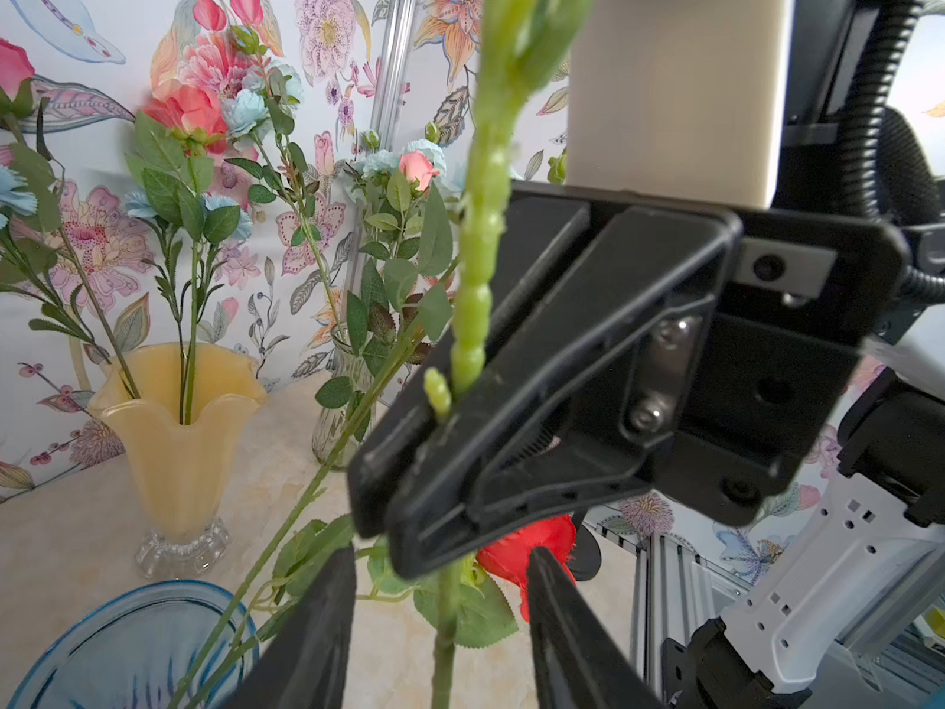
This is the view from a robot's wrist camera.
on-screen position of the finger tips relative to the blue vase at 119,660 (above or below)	above
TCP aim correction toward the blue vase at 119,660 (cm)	17 to the left, 15 down
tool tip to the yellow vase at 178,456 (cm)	36
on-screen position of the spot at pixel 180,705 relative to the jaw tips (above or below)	below
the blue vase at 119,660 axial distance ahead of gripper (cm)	6
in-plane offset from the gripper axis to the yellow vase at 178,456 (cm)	24 to the left, 16 down
